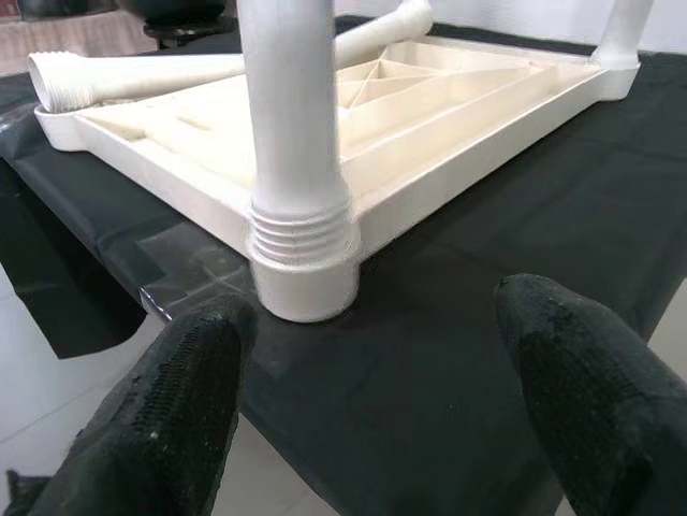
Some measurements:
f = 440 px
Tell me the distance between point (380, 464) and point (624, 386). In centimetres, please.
13.6
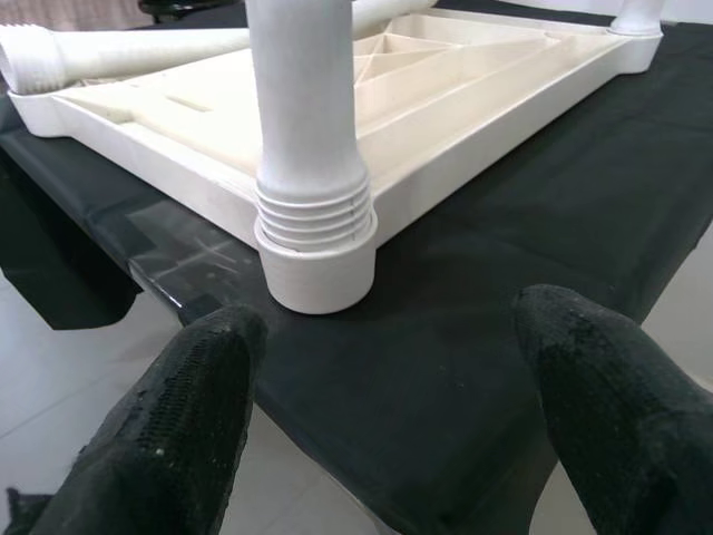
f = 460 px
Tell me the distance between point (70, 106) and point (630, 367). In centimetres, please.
42.5
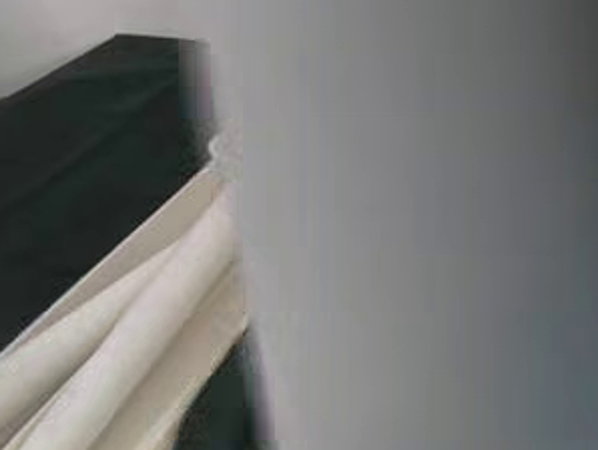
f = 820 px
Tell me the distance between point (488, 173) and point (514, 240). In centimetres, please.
0.7
